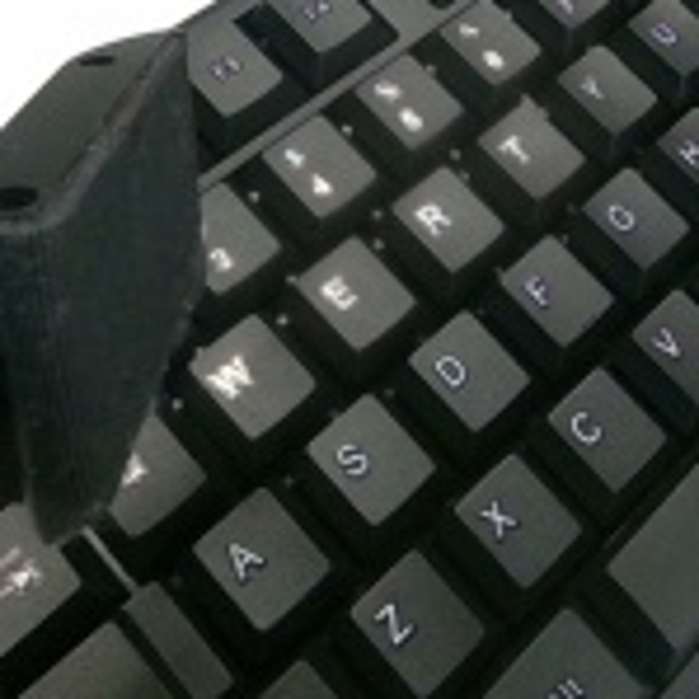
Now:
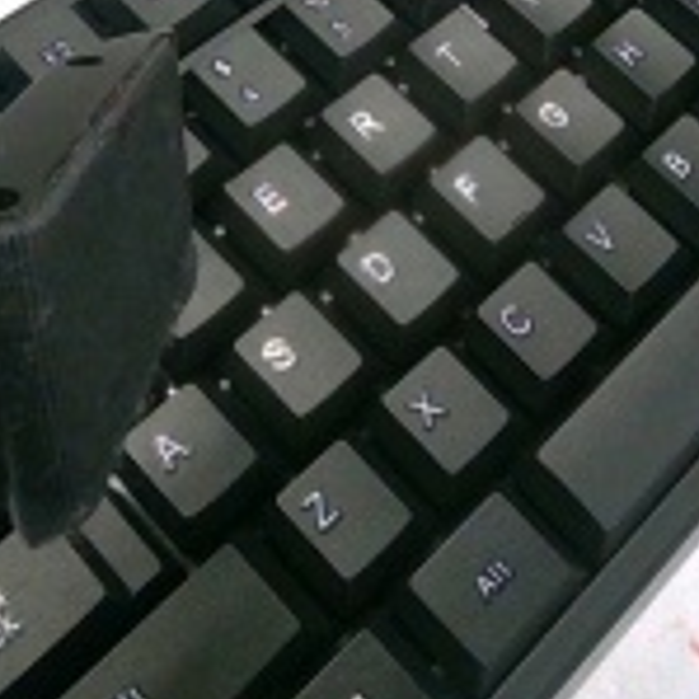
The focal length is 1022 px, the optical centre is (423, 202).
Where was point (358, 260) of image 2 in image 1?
[431, 362]
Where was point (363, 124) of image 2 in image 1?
[432, 218]
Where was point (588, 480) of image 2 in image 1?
[656, 595]
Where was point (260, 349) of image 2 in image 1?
[333, 454]
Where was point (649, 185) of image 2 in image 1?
out of view
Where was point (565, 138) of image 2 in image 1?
[631, 241]
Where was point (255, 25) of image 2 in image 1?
[324, 112]
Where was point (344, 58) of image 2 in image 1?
[414, 151]
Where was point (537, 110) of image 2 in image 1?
[604, 211]
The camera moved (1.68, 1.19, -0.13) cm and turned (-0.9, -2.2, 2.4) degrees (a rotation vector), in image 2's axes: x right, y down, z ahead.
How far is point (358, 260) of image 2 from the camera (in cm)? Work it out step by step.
In image 1: (431, 362)
Lens distortion: small
Without the rotation = (431, 362) rotated by (0.9, 2.2, -2.4) degrees = (477, 344)
Disparity in x = 477 - 358 = 119 px
Pixels from centre = 477 - 423 = 54 px
Depth = (focal length * move right - pixels from centre * move ahead) / disparity = (1022 * 1.68 - 54 * (-0.13)) / 119 = (1716.96 - (-7.02)) / 119 = 1723.98 / 119 = 14.5 cm
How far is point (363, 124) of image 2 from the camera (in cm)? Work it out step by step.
In image 1: (432, 218)
Lens distortion: small
Without the rotation = (432, 218) rotated by (0.9, 2.2, -2.4) degrees = (472, 201)
Disparity in x = 472 - 363 = 109 px
Pixels from centre = 472 - 423 = 49 px
Depth = (focal length * move right - pixels from centre * move ahead) / disparity = (1022 * 1.68 - 49 * (-0.13)) / 109 = (1716.96 - (-6.37)) / 109 = 1723.33 / 109 = 15.8 cm
